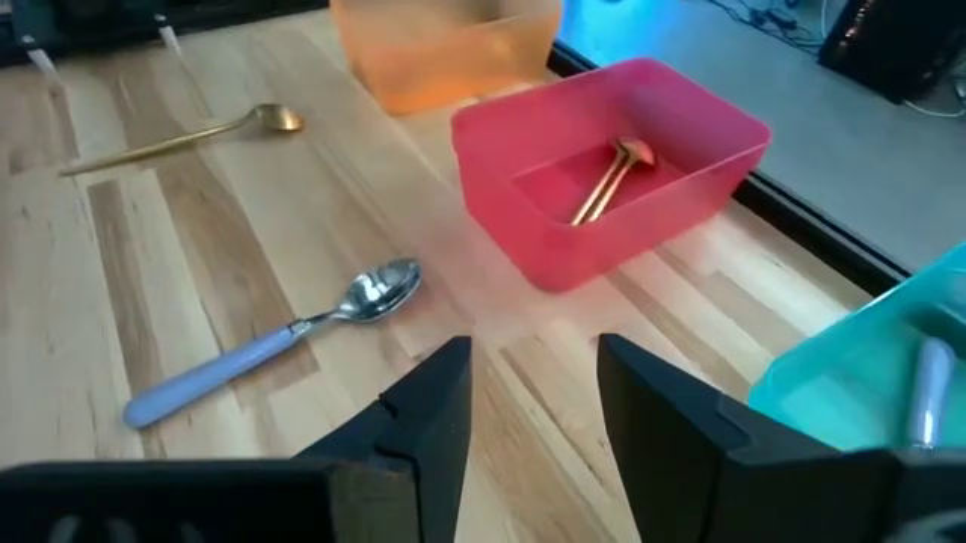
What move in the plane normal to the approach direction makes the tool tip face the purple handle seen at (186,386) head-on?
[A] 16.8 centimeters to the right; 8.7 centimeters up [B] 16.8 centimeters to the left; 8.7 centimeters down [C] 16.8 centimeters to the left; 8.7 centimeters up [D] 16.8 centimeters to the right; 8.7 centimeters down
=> [B] 16.8 centimeters to the left; 8.7 centimeters down
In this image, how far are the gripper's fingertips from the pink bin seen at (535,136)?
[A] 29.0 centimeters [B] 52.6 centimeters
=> [A] 29.0 centimeters
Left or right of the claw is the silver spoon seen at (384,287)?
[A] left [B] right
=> [A] left
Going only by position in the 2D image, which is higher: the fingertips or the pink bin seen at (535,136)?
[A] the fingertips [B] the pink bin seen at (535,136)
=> [B] the pink bin seen at (535,136)
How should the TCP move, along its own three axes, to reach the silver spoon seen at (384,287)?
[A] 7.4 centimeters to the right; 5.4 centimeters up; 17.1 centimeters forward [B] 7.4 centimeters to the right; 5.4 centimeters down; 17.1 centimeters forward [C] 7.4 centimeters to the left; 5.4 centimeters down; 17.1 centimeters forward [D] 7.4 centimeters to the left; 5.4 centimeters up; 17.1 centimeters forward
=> [C] 7.4 centimeters to the left; 5.4 centimeters down; 17.1 centimeters forward
